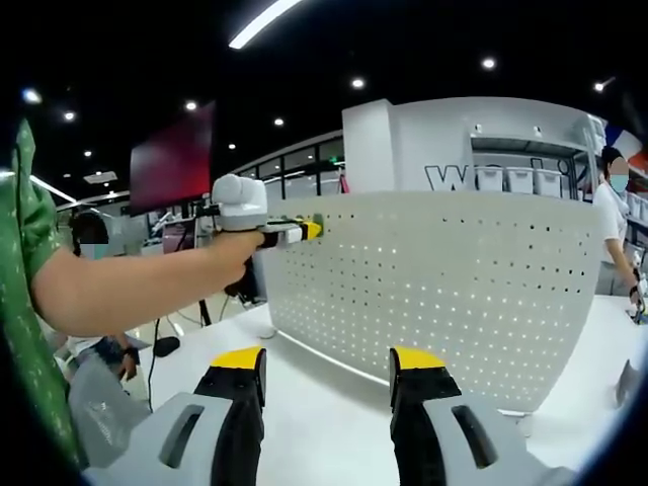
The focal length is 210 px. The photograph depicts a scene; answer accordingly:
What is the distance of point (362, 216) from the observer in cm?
34.1

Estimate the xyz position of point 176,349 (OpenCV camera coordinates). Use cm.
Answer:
(-43.5, 28.7, 45.5)

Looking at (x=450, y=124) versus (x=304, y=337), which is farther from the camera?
(x=450, y=124)

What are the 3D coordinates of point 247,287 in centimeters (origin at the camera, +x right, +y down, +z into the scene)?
(-103.0, 47.4, 260.1)

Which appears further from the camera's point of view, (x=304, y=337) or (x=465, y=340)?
(x=304, y=337)

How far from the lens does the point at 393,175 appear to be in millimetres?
2424

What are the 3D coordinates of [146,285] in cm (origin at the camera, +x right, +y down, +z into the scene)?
(-19.9, 3.8, 17.0)

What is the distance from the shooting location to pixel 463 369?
26.1 cm

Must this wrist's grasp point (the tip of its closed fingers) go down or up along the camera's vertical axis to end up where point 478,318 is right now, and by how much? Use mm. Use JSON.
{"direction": "down", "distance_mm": 43}

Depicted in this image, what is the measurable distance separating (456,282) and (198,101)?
3.851 metres

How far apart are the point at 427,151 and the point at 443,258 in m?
2.660

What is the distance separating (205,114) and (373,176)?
232.9cm

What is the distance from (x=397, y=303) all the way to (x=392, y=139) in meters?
2.631

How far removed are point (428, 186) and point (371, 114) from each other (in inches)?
48.18

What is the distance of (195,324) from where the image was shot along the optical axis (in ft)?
6.854

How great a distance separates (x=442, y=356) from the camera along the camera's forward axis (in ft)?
0.934

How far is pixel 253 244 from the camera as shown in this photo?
11.11 inches

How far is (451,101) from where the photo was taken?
191.7 centimetres

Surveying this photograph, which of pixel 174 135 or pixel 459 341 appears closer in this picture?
pixel 459 341

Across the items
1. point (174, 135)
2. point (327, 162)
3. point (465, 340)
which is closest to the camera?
point (465, 340)

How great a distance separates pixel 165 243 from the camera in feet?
2.731

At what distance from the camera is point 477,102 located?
1.691 meters

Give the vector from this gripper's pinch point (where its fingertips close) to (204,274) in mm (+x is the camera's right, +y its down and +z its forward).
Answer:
(-161, -26, 101)

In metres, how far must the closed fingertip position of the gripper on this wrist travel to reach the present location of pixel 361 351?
0.314

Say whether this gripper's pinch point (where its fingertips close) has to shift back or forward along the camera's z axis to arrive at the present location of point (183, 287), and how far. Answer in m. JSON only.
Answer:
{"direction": "forward", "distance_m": 0.080}

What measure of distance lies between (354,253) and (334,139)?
3.957m

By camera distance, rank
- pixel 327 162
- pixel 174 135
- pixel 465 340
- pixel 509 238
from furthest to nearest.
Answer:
pixel 327 162, pixel 174 135, pixel 465 340, pixel 509 238
